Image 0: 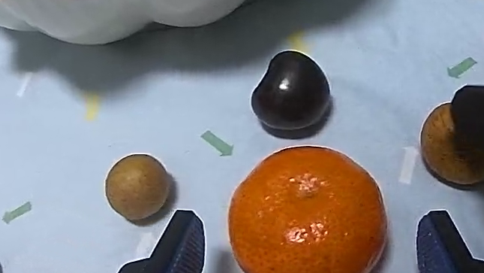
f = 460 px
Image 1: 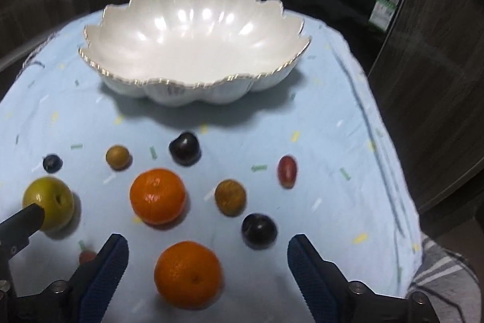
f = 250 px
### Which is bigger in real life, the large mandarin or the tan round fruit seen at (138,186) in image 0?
large mandarin

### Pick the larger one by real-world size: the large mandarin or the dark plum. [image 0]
large mandarin

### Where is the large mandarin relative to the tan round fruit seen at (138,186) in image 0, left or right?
right

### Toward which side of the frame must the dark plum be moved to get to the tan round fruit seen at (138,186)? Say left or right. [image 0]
left

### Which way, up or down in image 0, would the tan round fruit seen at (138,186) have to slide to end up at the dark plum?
up

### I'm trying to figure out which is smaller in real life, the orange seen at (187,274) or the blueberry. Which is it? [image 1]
blueberry

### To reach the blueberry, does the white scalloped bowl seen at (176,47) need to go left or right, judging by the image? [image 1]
right

